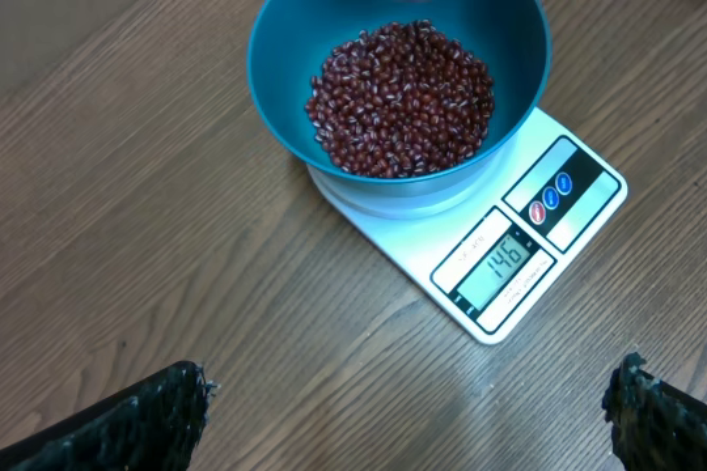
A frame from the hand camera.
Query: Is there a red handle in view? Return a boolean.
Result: False
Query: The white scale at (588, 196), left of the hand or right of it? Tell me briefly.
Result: Easy: right.
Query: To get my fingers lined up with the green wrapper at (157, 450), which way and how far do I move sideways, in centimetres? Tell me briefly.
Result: I can't tell, because I don't see any green wrapper.
